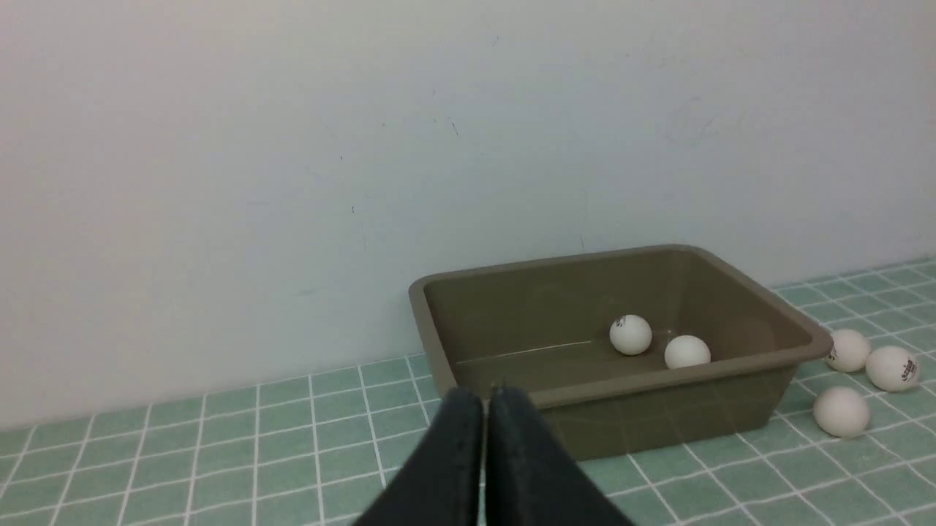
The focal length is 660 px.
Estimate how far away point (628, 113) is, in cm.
63.4
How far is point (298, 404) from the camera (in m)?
0.60
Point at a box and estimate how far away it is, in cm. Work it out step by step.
Location: (439, 350)
Endpoints: (434, 378), (818, 323)
Apparent span = sqrt((818 - 434)^2 + (378 - 323)^2) = 388 px
Physical span ≈ 30.7 cm
Distance = focal length * physical span / apparent span = 660 * 30.7 / 388 = 52.2 cm
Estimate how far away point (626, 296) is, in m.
0.67
